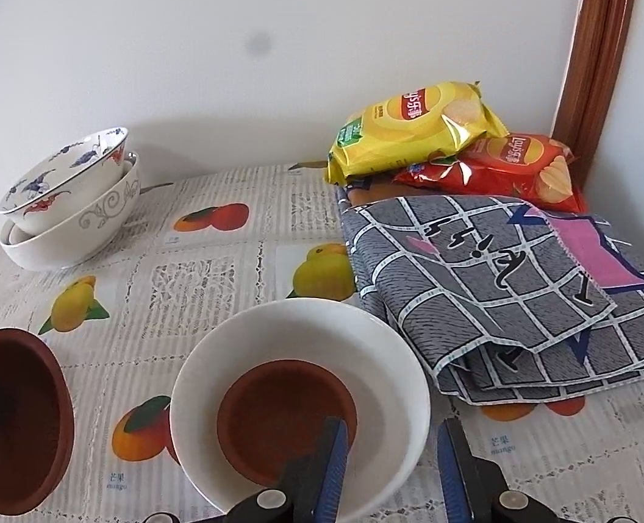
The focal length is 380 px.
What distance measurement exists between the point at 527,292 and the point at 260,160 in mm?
379

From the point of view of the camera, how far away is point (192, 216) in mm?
404

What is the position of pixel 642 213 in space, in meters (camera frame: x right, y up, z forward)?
(0.414, 0.089, 0.365)

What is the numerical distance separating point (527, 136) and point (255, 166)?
0.343 m

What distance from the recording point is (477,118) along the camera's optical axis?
0.319 meters

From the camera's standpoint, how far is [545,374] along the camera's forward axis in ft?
0.651

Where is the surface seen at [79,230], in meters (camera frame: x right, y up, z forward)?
(-0.242, 0.042, 0.318)

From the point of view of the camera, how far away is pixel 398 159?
36.4 centimetres

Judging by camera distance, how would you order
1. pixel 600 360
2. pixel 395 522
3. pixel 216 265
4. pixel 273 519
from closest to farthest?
pixel 273 519 → pixel 395 522 → pixel 600 360 → pixel 216 265

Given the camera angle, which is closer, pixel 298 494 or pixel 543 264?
pixel 298 494

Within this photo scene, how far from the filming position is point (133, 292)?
12.21 inches

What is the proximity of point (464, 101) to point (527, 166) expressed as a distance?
91mm

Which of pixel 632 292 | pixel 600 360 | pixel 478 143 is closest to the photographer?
pixel 600 360

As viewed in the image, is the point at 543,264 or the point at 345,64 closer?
the point at 543,264

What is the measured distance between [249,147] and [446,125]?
0.265 m

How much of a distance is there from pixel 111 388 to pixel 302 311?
165 mm

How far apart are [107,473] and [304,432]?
0.143 meters

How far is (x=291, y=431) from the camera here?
17.6 centimetres

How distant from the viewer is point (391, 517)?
161mm

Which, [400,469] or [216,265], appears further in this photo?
[216,265]

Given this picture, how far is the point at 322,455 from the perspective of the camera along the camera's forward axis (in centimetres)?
9.0

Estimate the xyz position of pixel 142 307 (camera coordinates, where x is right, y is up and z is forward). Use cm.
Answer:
(-15.7, -3.2, 29.8)

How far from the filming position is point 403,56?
1.418 feet
